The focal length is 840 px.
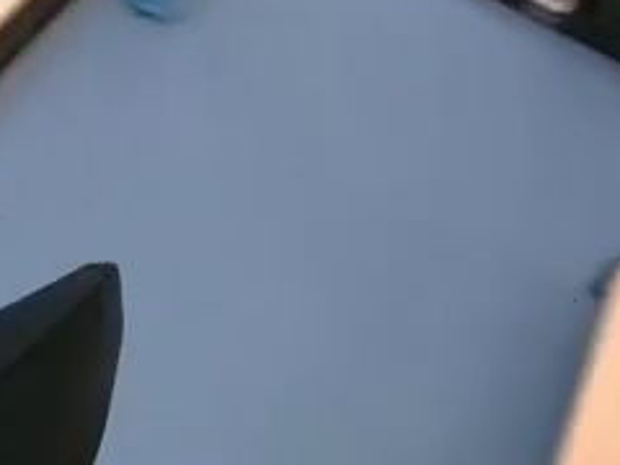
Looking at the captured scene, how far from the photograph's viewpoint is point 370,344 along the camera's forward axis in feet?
1.789

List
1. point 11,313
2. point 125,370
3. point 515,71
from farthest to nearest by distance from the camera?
point 515,71 > point 125,370 > point 11,313

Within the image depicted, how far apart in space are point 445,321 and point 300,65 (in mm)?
222

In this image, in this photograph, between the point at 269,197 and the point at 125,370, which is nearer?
the point at 125,370

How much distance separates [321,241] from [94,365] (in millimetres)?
474

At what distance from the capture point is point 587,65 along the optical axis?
2.263 ft

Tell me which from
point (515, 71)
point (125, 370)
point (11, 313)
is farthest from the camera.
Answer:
point (515, 71)

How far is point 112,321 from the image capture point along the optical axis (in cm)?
10.5

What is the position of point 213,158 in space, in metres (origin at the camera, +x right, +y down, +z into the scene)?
(-0.068, -0.052, 0.582)

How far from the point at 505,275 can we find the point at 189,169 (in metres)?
0.230

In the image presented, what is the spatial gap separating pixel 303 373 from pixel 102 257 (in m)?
0.146

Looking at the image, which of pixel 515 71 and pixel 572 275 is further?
pixel 515 71

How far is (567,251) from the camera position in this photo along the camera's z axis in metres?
0.606

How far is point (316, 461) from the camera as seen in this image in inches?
19.92

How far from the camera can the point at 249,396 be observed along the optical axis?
514mm

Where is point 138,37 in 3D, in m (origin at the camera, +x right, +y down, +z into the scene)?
(-0.128, -0.146, 0.614)

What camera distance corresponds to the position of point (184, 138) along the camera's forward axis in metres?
0.585

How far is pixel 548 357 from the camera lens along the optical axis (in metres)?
0.565

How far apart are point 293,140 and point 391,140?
0.075 meters

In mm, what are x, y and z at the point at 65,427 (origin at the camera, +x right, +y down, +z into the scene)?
(-26, 20, 90)

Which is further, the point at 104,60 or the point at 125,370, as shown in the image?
the point at 104,60

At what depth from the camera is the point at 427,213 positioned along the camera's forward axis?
598mm

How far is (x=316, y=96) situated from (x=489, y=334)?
212 mm
